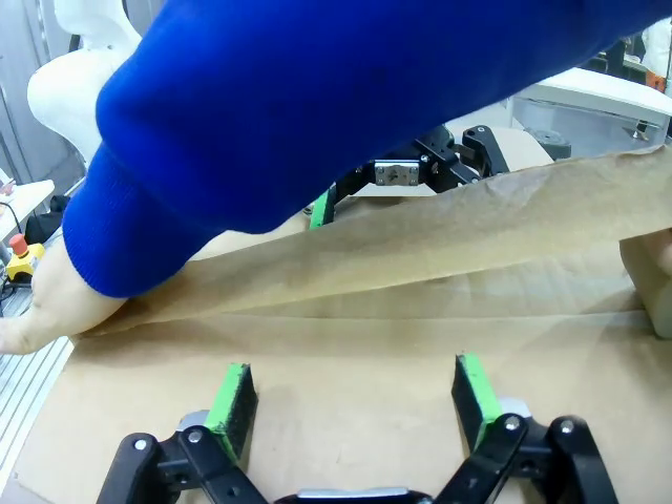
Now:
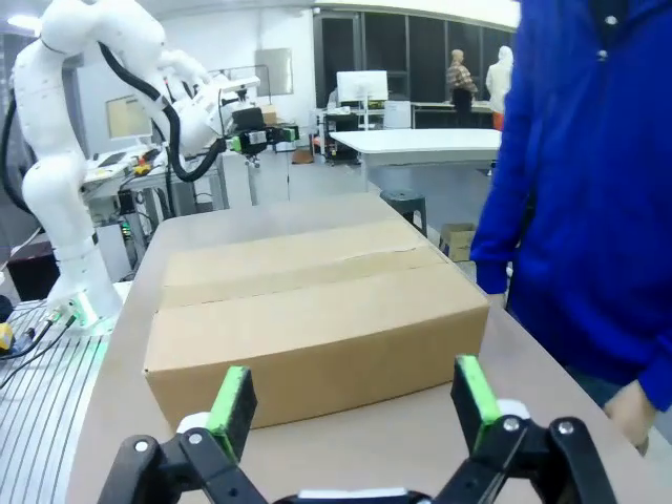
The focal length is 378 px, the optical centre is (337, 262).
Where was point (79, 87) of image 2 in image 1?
out of view
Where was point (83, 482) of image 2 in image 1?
out of view
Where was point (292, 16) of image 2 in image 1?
out of view
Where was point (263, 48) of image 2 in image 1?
out of view
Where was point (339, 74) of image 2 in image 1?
out of view
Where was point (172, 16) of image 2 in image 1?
out of view
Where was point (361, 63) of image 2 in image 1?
out of view
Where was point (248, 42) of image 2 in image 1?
out of view
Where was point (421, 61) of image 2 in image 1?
out of view
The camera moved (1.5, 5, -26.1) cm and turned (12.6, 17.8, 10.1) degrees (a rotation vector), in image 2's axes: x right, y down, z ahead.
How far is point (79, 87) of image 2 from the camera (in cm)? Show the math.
Same point in image 1: out of view, so can't triangulate
Estimated depth: about 411.1 cm
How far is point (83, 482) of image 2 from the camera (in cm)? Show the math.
Same point in image 1: out of view, so can't triangulate
Estimated depth: about 27.9 cm
